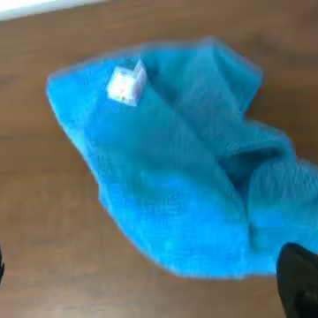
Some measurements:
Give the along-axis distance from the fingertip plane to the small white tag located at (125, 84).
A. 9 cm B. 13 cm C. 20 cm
B
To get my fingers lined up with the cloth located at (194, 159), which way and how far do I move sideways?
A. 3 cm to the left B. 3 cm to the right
B
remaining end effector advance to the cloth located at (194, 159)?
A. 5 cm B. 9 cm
B
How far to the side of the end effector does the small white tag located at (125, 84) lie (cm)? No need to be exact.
1 cm to the left
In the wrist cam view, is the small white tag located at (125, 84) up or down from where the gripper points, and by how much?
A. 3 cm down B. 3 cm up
B
